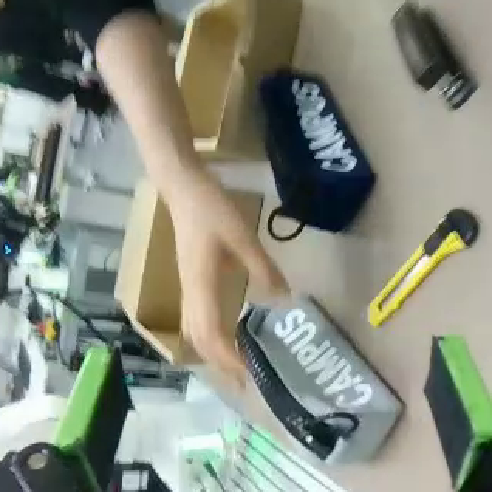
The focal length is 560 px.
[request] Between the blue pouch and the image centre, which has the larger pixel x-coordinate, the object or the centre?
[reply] the object
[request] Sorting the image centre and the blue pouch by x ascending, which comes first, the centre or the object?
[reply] the centre
